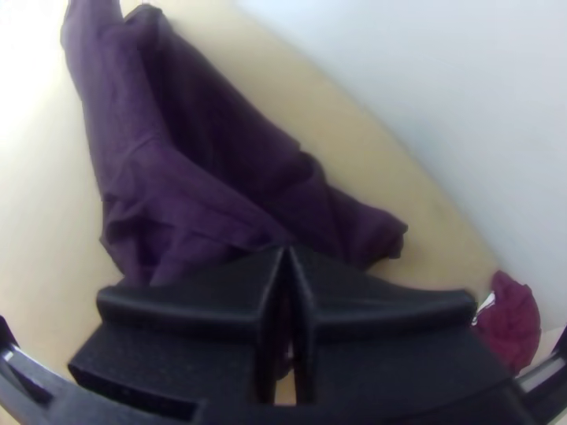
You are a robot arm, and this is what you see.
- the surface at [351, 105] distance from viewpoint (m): 0.406
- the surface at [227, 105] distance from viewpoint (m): 0.277
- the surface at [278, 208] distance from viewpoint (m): 0.230
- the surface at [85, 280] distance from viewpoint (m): 0.190
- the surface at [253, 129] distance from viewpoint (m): 0.269
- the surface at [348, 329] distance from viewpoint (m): 0.041
